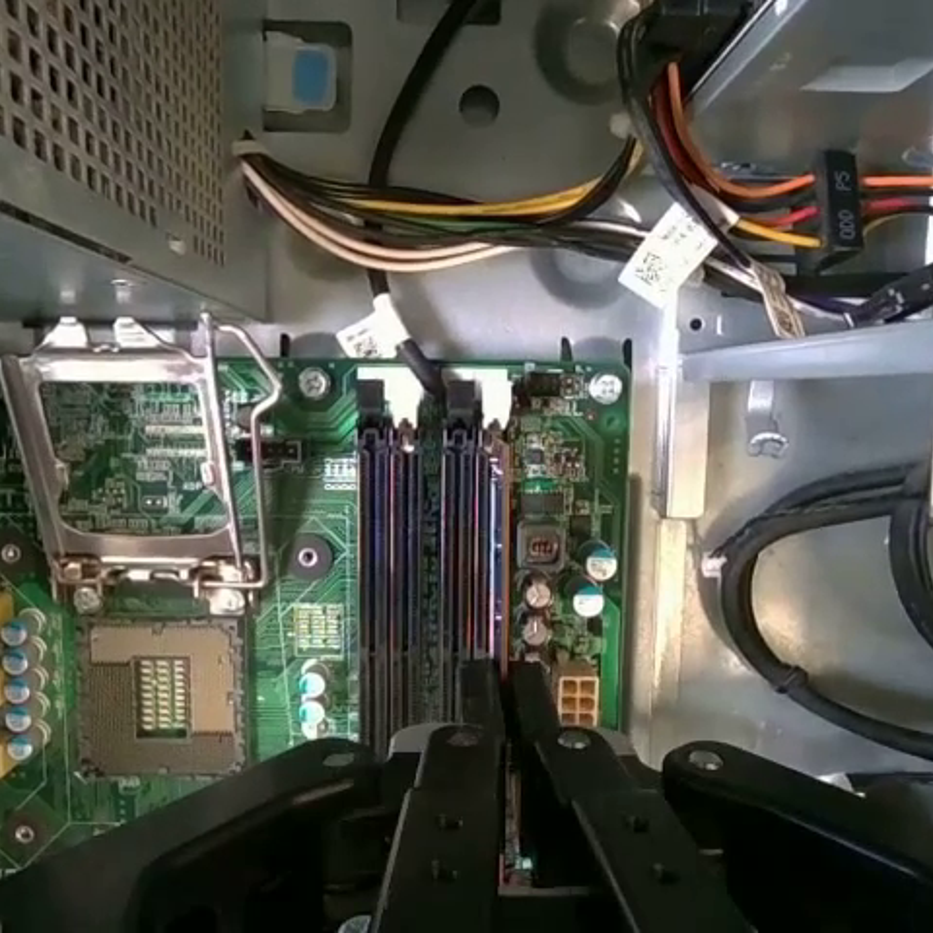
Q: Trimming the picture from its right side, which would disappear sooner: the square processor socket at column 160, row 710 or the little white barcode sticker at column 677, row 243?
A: the little white barcode sticker
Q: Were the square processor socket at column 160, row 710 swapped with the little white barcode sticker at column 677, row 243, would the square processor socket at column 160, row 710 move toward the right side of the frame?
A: yes
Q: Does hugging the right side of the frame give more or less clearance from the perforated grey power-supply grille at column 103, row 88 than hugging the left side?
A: more
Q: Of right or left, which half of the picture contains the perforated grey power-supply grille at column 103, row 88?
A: left
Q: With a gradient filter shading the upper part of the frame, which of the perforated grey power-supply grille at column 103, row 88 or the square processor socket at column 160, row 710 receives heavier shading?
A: the perforated grey power-supply grille
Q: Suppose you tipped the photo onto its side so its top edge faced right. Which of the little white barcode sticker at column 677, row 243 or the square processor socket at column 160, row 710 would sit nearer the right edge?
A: the little white barcode sticker
